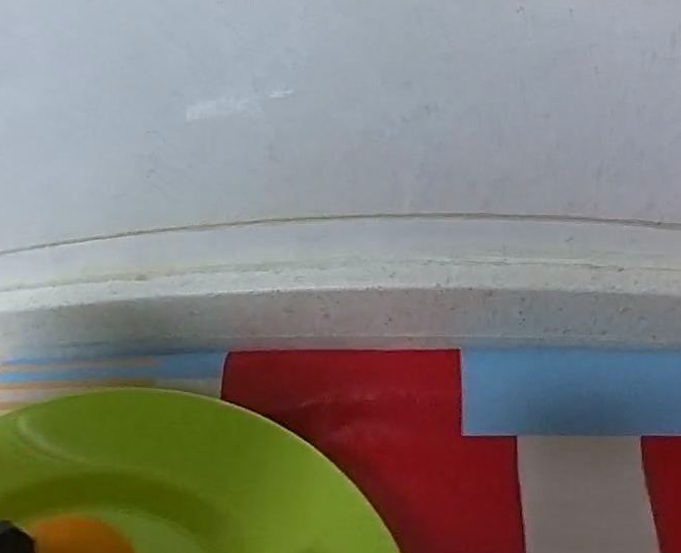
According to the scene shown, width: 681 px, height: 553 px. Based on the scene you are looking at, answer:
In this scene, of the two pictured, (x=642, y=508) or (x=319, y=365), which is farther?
(x=319, y=365)

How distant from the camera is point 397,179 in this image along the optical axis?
208 mm

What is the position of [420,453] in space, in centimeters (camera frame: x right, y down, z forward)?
(2.7, 5.8, 20.1)

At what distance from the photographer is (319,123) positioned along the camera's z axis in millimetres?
198

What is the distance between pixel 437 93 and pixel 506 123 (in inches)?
0.93

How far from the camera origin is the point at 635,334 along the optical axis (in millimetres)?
212

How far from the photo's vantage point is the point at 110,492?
0.191 meters

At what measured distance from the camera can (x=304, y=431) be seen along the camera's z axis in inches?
8.19

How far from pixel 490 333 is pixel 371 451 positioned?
0.197 ft

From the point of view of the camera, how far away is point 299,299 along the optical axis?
0.220 m

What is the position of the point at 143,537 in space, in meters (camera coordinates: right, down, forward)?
(-0.062, 0.082, 0.179)

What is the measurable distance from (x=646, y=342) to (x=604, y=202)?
0.177 feet

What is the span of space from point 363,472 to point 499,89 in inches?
5.11

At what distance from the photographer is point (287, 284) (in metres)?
0.220

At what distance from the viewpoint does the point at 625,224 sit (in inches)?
8.18

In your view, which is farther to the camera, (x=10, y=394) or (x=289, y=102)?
(x=10, y=394)

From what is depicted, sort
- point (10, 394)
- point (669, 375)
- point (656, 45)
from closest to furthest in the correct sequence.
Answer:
point (656, 45) < point (669, 375) < point (10, 394)

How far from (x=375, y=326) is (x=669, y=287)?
0.357 feet

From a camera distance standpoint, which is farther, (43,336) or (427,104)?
(43,336)

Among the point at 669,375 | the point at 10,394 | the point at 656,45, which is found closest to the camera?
the point at 656,45

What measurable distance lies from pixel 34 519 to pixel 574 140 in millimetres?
223

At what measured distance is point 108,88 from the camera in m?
0.191

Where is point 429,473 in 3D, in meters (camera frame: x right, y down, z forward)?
(0.030, 0.063, 0.197)
